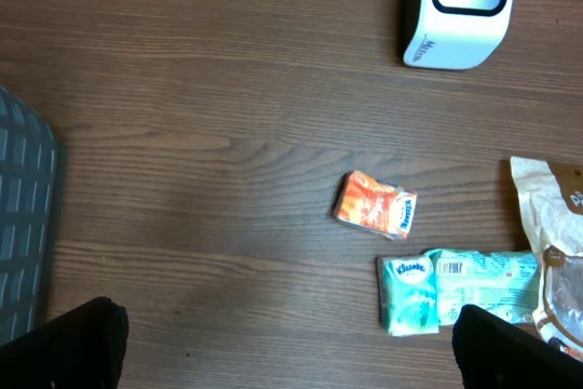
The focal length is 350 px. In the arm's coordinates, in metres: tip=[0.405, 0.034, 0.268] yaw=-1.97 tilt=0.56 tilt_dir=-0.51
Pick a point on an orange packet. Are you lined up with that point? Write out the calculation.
Orange packet: pixel (376, 206)
Spot straight below the gripper: (268, 254)
Gap right in the image: about 0.105 m
Gap up in the image: about 0.049 m
Image right, in the arm's axes = (cos(yaw), sin(yaw)) = (cos(-1.97), sin(-1.97)) = (-0.389, -0.921)
Image up, in the arm's axes = (-sin(yaw), cos(yaw)) = (0.921, -0.389)
Move = gap right * image right + gap up * image up = 0.105 * (-0.389, -0.921) + 0.049 * (0.921, -0.389) = (0.004, -0.116) m
Goal = tip + move = (0.405, 0.034) + (0.004, -0.116) = (0.409, -0.082) m
Length of the move = sqrt(0.004^2 + (-0.116)^2) = 0.116 m
Lined up (within 0.02 m)? 0.116 >= 0.02, so no
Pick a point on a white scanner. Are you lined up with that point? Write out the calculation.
White scanner: pixel (455, 37)
Spot straight below the gripper: (268, 254)
Gap right in the image: about 0.179 m
Gap up in the image: about 0.213 m
Image right, in the arm's axes = (cos(yaw), sin(yaw)) = (cos(-1.97), sin(-1.97)) = (-0.389, -0.921)
Image up, in the arm's axes = (-sin(yaw), cos(yaw)) = (0.921, -0.389)
Move = gap right * image right + gap up * image up = 0.179 * (-0.389, -0.921) + 0.213 * (0.921, -0.389) = (0.127, -0.248) m
Goal = tip + move = (0.405, 0.034) + (0.127, -0.248) = (0.532, -0.214) m
Length of the move = sqrt(0.127^2 + (-0.248)^2) = 0.279 m
Lined up (within 0.02 m)? 0.279 >= 0.02, so no
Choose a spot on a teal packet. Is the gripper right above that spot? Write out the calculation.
Teal packet: pixel (405, 273)
Spot straight below the gripper: (268, 254)
Gap right in the image: about 0.135 m
Gap up in the image: about -0.017 m
Image right, in the arm's axes = (cos(yaw), sin(yaw)) = (cos(-1.97), sin(-1.97)) = (-0.389, -0.921)
Image up, in the arm's axes = (-sin(yaw), cos(yaw)) = (0.921, -0.389)
Move = gap right * image right + gap up * image up = 0.135 * (-0.389, -0.921) + (-0.017) * (0.921, -0.389) = (-0.068, -0.118) m
Goal = tip + move = (0.405, 0.034) + (-0.068, -0.118) = (0.337, -0.084) m
Length of the move = sqrt((-0.068)^2 + (-0.118)^2) = 0.136 m
Lined up (within 0.02 m)? 0.136 >= 0.02, so no
